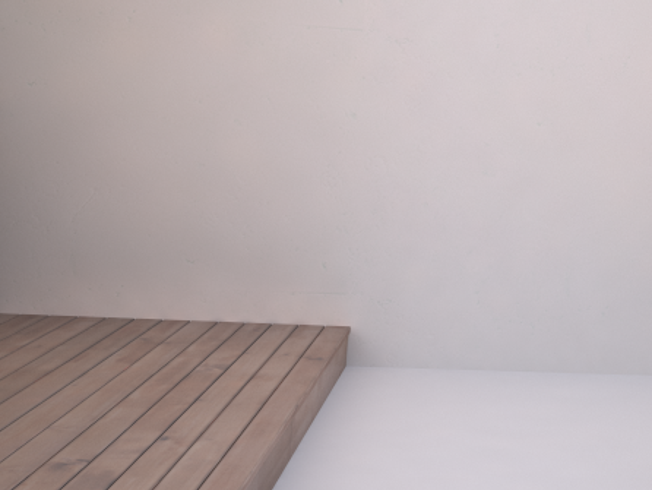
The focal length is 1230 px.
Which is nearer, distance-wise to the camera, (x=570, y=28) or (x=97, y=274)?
(x=570, y=28)

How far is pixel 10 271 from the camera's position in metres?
4.56

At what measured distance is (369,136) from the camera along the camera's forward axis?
4.35 m

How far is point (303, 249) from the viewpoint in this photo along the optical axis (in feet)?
14.5

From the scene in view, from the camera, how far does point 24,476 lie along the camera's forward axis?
289cm

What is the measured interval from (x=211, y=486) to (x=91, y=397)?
2.65 feet

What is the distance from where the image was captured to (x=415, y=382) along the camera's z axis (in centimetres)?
423

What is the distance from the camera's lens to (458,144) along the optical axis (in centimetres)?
431

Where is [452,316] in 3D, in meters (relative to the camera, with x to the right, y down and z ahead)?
(0.42, 0.25, 4.39)

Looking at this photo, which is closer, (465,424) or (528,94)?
(465,424)

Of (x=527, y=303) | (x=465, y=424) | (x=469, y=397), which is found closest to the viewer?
(x=465, y=424)

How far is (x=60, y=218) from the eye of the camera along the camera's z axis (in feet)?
14.8

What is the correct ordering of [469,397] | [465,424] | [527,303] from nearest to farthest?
[465,424], [469,397], [527,303]

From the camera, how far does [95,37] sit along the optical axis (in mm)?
4424

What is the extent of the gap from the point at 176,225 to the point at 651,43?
1.64 m

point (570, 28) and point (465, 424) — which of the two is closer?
point (465, 424)

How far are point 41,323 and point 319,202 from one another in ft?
2.88

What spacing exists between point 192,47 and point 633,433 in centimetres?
191

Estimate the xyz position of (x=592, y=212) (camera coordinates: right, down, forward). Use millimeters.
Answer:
(870, -112, 4274)

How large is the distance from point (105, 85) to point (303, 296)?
2.93 ft

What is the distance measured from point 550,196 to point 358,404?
954 millimetres

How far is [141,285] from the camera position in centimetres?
451

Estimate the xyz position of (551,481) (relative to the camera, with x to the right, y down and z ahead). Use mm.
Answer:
(554, 607, 3174)
